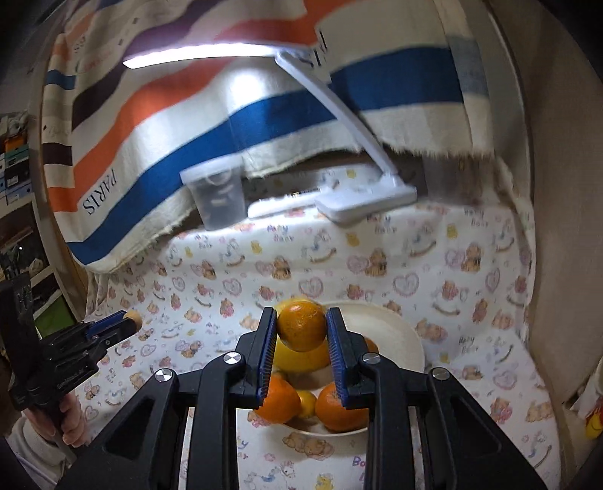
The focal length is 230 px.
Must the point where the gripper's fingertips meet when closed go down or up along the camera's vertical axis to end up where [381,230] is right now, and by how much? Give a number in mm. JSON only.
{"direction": "up", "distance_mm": 65}

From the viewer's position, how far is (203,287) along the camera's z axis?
385 millimetres

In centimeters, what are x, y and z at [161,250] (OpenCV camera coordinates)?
(-26.0, -0.8, 37.6)

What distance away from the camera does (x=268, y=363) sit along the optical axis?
84 millimetres

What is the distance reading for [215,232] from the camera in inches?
13.42

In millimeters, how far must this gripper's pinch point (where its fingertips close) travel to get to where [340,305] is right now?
194

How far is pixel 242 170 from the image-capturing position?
351 millimetres

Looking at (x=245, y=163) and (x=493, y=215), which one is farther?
(x=245, y=163)

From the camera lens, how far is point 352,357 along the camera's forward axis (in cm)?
8.2

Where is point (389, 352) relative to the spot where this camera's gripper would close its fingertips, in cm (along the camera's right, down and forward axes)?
(10.3, 7.8, 11.1)

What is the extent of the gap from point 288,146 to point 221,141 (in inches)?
5.21

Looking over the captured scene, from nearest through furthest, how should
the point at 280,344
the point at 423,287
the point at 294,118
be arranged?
the point at 280,344, the point at 423,287, the point at 294,118

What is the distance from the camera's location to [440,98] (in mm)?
153

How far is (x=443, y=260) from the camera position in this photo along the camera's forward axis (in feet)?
0.833

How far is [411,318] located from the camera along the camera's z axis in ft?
0.910

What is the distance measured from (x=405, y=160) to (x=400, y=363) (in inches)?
12.07

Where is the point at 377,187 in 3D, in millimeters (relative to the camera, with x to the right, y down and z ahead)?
(102, -89, 289)

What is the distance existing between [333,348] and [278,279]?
0.242m

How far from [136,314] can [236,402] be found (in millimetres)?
194

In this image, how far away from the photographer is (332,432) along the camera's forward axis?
6.29 inches

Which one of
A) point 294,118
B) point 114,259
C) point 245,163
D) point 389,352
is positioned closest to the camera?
point 389,352

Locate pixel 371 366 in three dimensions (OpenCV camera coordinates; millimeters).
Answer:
(25, 41, 75)

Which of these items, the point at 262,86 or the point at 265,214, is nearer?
the point at 262,86

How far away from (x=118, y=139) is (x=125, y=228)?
0.167 metres

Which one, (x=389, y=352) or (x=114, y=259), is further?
(x=114, y=259)

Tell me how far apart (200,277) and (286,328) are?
0.314m

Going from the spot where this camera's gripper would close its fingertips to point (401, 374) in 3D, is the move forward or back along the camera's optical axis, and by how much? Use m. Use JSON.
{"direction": "back", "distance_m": 0.059}
